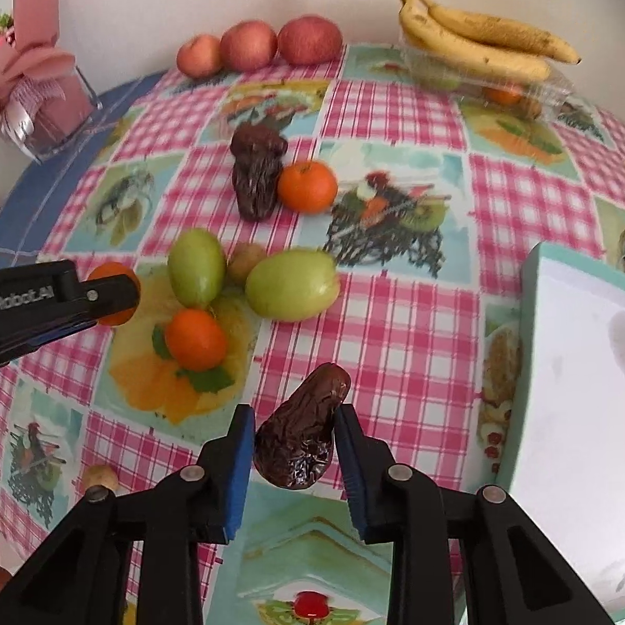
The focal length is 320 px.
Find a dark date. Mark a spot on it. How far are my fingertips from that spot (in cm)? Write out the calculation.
Where the fingertips would meet: pixel (294, 419), depth ≈ 12.9 cm
Dark date: pixel (294, 442), depth ≈ 11.2 cm
Ahead = object depth - fingertip depth = 11.2 - 12.9 = -1.7 cm
Right of the fingertips ≈ 0.0 cm
Down from the fingertips ≈ 0.4 cm
Distance = sqrt(ahead^2 + right^2 + down^2) = sqrt((-1.7)^2 + 0.0^2 + 0.4^2) = 1.7 cm
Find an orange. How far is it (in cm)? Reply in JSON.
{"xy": [308, 187], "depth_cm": 18.5}
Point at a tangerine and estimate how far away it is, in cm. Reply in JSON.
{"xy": [106, 269], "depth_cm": 15.7}
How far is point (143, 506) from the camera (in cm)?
6.5
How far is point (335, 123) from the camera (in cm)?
23.3
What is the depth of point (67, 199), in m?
0.295
